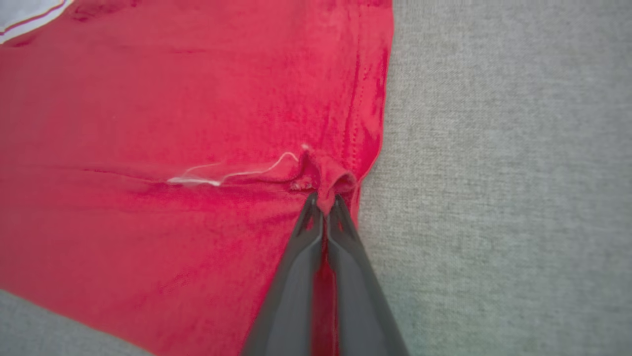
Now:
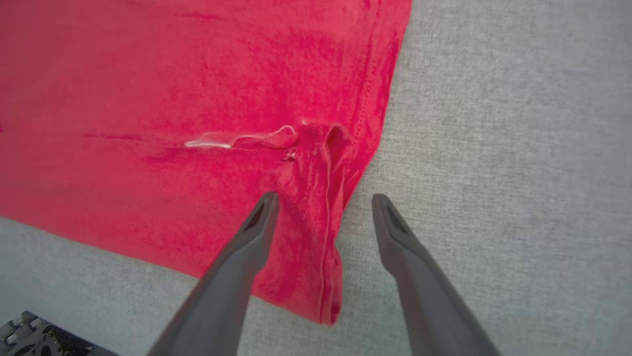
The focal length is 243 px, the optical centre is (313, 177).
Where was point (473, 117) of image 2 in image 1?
[569, 338]
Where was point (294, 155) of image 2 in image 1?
moved
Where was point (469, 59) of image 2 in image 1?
[550, 240]
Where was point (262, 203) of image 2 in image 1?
moved
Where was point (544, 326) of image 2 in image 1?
out of view
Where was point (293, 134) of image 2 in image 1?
moved
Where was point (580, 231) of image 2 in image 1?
out of view
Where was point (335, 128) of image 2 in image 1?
moved
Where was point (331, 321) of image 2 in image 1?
out of view
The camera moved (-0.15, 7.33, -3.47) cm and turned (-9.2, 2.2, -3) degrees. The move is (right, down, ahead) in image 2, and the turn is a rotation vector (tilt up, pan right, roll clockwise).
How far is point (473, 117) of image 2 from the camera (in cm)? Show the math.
In image 1: (569, 338)
Lens distortion: too large to triangulate
Depth by eye ≈ 11.8 cm
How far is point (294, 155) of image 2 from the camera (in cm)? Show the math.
In image 1: it moved, so can't triangulate
Depth by eye ≈ 12.5 cm
